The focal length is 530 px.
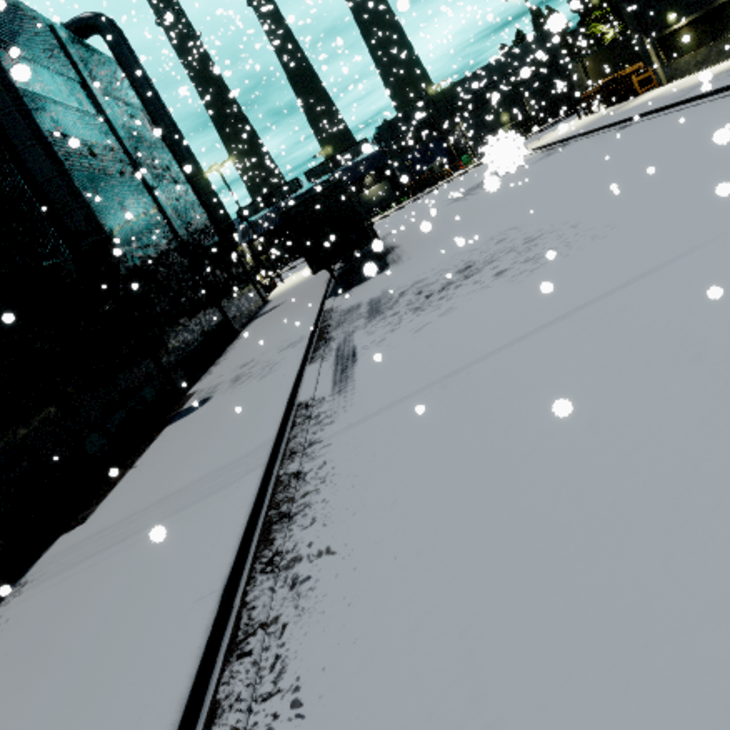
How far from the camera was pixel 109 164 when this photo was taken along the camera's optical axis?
761 inches

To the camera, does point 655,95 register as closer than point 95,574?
No

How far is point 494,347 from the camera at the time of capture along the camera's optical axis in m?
7.76

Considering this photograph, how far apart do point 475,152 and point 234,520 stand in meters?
61.8

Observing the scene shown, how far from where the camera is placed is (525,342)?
288 inches

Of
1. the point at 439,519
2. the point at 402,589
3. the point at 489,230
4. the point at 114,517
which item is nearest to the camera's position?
the point at 402,589

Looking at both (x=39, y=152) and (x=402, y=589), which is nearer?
(x=402, y=589)

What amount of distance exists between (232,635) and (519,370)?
13.7 feet

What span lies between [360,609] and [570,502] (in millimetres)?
1800

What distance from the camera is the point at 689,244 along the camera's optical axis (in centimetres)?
750

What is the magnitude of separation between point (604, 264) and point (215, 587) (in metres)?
7.21

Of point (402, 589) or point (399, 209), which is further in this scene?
point (399, 209)

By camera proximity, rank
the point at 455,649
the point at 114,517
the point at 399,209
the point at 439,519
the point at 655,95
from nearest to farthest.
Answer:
the point at 455,649 < the point at 439,519 < the point at 114,517 < the point at 655,95 < the point at 399,209

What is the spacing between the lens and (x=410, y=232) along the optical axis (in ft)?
94.7

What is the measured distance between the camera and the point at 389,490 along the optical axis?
5756 millimetres

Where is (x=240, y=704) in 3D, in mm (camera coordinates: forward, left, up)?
(4030, 882, -2347)

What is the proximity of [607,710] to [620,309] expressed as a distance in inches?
197

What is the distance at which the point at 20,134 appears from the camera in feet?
37.0

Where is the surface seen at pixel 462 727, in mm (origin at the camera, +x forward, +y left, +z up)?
(3158, -519, -1930)

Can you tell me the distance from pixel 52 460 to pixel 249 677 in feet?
26.5

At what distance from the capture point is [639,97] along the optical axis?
2933 cm

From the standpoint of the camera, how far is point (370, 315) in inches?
559

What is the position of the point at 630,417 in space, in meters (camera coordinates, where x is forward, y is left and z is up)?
(4.73, -2.27, -0.42)
